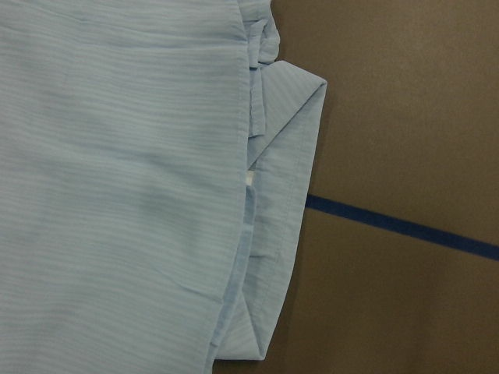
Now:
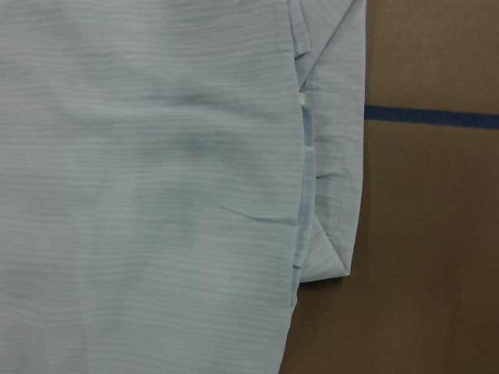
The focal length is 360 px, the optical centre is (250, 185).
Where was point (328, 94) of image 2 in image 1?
[275, 177]
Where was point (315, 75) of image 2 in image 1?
[266, 156]
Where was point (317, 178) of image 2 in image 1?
[251, 257]
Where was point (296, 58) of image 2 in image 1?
[250, 138]
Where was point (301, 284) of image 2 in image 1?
[216, 361]
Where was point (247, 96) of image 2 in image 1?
[198, 164]
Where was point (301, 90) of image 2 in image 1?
[250, 169]
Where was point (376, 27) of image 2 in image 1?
[330, 122]
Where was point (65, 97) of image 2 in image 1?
[21, 130]
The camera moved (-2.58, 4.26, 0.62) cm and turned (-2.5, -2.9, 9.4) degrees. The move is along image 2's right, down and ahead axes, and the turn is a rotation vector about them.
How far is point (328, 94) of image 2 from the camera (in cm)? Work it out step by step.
Same point in image 1: (275, 177)
Lens distortion: small
Corrected for the turn = (275, 177) rotated by (2.5, 2.9, -9.4) degrees = (290, 156)
Shift in y = 156 - 94 = 62 px
Pixels from centre = 156 - 185 = -29 px
Depth = (focal length * move down - pixels from centre * move ahead) / shift = (360 * 4.26 - (-29) * 0.62) / 62 = (1533.6 - (-17.98)) / 62 = 1551.58 / 62 = 25.0 cm
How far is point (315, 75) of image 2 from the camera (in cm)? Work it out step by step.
Same point in image 1: (266, 156)
Lens distortion: small
Corrected for the turn = (266, 156) rotated by (2.5, 2.9, -9.4) degrees = (278, 136)
Shift in y = 136 - 75 = 61 px
Pixels from centre = 136 - 185 = -49 px
Depth = (focal length * move down - pixels from centre * move ahead) / shift = (360 * 4.26 - (-49) * 0.62) / 61 = (1533.6 - (-30.38)) / 61 = 1563.98 / 61 = 25.6 cm
